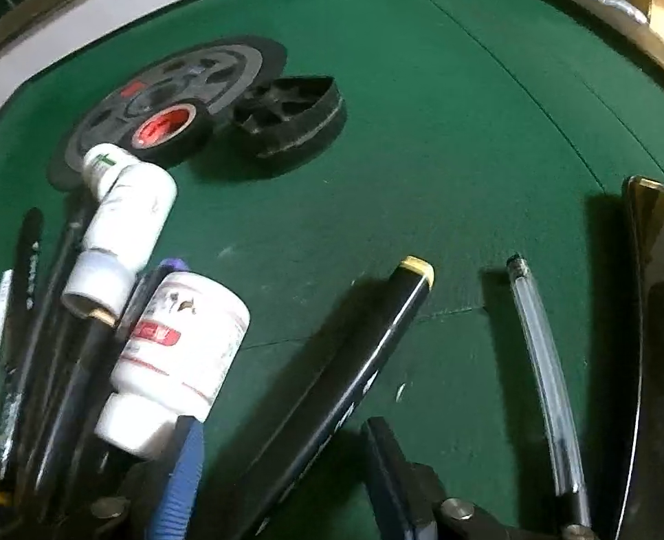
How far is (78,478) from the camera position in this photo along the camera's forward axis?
0.123 metres

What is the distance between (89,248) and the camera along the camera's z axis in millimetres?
168

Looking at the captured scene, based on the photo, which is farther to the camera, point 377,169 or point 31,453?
point 377,169

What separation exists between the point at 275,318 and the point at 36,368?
11.4 cm

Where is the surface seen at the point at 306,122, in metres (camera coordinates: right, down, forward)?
(-0.011, -0.074, 0.204)

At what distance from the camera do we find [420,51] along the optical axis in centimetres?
28.0

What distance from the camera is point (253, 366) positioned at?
0.491ft

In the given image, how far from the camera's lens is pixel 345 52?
0.977ft

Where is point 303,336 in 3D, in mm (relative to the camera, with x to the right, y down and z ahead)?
(-10, 24, 153)

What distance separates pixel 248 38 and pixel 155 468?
39.5 cm

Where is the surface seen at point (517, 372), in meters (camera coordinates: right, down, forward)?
(0.063, 0.032, 0.130)

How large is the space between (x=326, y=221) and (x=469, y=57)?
18.3 cm

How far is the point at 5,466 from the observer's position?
126mm

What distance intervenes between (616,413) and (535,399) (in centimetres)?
3.1

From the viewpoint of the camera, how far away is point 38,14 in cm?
99.7

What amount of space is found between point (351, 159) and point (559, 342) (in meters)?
0.132

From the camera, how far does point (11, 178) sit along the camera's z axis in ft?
1.095

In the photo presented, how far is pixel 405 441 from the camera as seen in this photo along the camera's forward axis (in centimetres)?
12.3

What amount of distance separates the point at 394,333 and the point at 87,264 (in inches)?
5.11

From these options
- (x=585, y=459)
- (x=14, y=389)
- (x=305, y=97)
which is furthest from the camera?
(x=305, y=97)

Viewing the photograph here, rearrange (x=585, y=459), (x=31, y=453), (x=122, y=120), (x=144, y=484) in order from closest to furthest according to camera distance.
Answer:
(x=144, y=484), (x=585, y=459), (x=31, y=453), (x=122, y=120)

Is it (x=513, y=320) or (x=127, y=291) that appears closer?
(x=513, y=320)
